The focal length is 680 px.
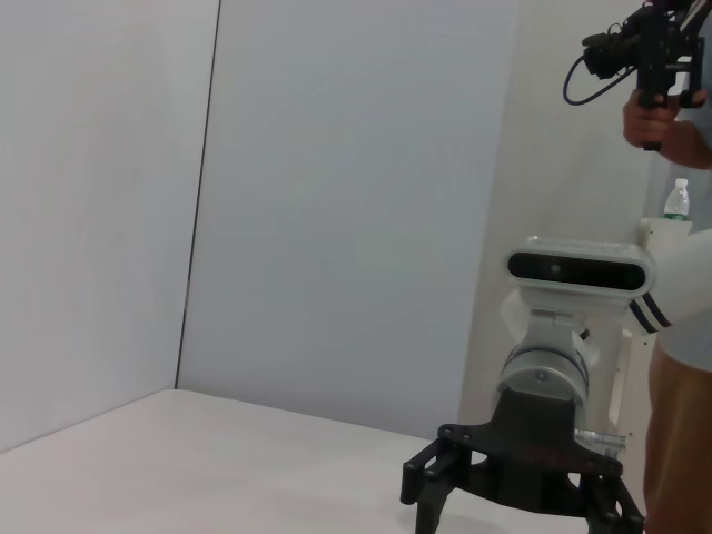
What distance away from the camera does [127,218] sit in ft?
2.46

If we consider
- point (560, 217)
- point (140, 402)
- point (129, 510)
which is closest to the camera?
point (129, 510)

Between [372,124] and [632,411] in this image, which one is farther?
[632,411]

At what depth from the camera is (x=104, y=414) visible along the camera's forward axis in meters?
0.78

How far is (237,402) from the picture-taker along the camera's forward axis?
90.7 centimetres

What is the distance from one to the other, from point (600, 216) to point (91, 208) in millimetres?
1502

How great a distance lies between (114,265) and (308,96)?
32.7 cm

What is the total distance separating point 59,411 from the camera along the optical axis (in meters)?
0.69

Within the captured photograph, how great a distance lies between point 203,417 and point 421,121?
0.45 metres

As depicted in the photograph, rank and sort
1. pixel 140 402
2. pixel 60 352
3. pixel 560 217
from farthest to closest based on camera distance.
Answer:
pixel 560 217
pixel 140 402
pixel 60 352

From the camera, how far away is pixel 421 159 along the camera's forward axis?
2.815 ft

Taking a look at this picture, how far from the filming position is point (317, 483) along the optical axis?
2.181ft

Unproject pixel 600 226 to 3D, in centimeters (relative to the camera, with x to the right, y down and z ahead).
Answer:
(68.3, -11.9, 185.4)

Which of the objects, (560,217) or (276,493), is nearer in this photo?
(276,493)

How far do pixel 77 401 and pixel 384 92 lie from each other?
51.0 centimetres

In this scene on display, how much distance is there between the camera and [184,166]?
2.802 ft

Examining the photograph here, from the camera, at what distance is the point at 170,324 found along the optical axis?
2.907 feet

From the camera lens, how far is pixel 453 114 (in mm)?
851

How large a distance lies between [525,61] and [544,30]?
95 mm

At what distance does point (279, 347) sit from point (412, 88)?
0.38 meters

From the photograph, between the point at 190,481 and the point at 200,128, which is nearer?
the point at 190,481

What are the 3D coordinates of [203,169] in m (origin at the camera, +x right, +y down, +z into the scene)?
(-0.193, -0.133, 0.899)

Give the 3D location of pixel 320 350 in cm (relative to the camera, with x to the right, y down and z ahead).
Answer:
(-3.6, 10.7, 89.5)
